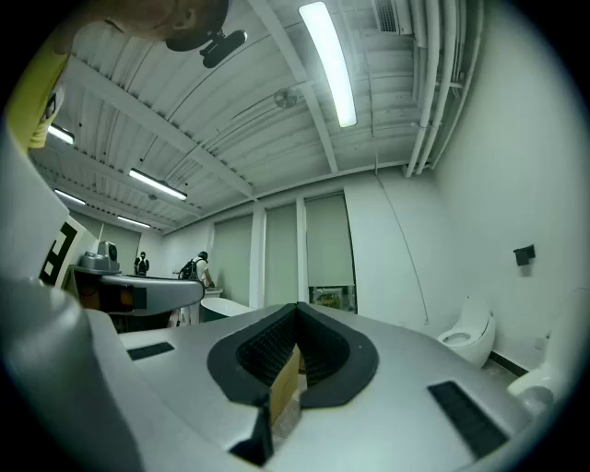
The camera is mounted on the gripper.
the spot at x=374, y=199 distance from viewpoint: 194 cm
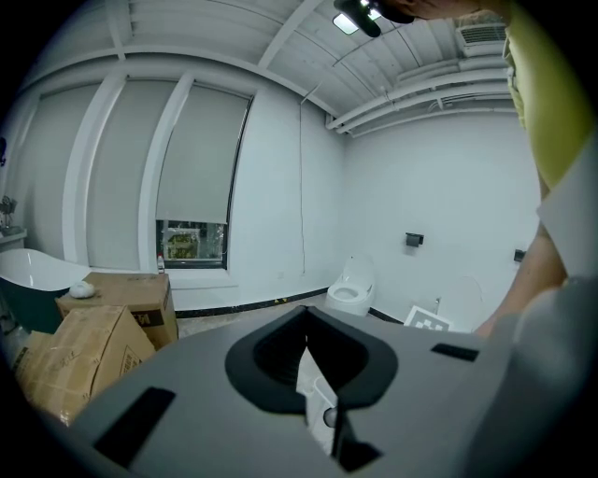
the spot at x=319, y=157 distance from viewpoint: 174 cm
